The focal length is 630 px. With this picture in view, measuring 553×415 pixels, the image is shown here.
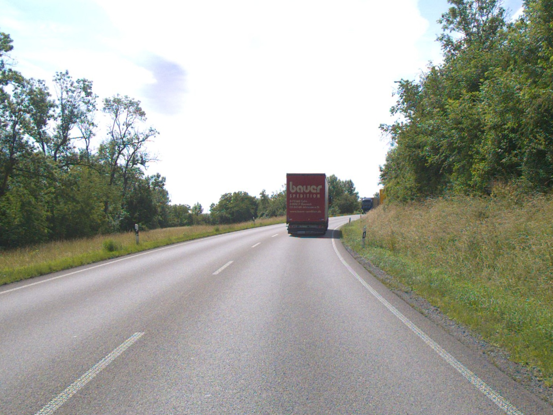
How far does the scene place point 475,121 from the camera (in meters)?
23.8

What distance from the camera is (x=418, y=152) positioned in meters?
35.2

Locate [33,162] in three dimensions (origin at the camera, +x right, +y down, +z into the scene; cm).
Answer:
(-2211, -389, 5765)

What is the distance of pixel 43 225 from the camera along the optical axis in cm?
6260

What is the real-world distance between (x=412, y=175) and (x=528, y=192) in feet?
84.1

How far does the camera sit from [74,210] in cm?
7613

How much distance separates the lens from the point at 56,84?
78.2m

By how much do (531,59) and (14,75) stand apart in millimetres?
52932

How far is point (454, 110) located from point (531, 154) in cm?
789

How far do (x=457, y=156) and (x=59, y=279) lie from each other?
19403 millimetres

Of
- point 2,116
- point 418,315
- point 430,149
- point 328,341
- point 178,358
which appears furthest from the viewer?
point 2,116

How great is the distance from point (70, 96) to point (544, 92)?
2732 inches

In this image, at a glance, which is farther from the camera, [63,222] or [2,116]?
[63,222]

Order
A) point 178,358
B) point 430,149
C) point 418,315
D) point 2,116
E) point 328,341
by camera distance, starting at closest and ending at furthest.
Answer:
point 178,358
point 328,341
point 418,315
point 430,149
point 2,116

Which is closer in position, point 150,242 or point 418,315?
point 418,315

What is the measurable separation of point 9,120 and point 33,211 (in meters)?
10.00

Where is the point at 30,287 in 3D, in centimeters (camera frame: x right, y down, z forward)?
(-514, 160, 1319)

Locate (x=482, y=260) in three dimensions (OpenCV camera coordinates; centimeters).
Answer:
(508, 124, 1549)

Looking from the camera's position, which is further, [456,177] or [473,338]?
[456,177]

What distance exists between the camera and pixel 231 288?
12.9m

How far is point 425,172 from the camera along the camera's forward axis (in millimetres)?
36834

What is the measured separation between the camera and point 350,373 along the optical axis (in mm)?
6086

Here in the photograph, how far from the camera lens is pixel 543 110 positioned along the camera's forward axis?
16808mm
